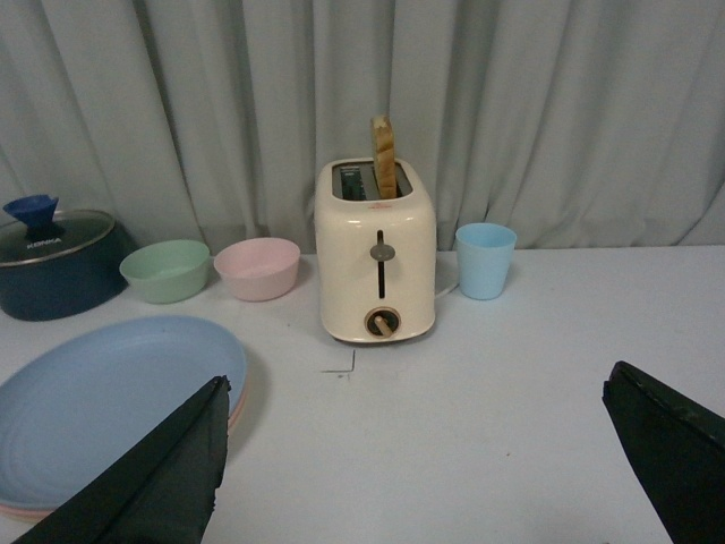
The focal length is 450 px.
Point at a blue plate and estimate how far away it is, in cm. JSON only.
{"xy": [82, 405], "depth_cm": 44.3}
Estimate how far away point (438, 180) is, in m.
0.633
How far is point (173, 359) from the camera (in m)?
0.489
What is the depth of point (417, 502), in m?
0.345
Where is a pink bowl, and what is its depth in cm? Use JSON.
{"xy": [257, 266], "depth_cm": 67.1}
